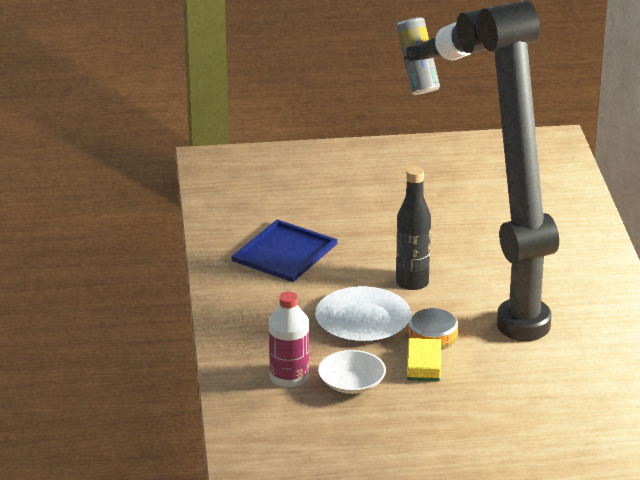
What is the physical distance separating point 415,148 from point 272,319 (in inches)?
32.62

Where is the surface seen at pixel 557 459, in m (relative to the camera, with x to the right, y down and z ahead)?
(0.378, 0.349, 3.261)

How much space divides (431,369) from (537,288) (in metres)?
0.242

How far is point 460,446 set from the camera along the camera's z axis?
328.9 cm

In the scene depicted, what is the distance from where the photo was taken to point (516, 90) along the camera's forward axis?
337.3cm

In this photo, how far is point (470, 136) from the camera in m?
4.141

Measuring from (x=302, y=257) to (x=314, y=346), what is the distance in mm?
278

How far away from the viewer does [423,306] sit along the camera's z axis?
3.626 m

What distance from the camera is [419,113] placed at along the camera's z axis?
227.28 inches

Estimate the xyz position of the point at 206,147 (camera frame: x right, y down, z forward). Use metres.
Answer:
(-0.227, -0.185, 4.105)

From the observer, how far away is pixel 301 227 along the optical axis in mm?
3829

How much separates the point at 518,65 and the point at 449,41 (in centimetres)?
24.4

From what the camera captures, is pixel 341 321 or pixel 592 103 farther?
pixel 592 103

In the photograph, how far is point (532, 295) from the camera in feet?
11.502

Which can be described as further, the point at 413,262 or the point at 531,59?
the point at 531,59

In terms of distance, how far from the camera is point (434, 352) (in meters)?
3.460

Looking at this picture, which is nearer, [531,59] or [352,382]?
[352,382]

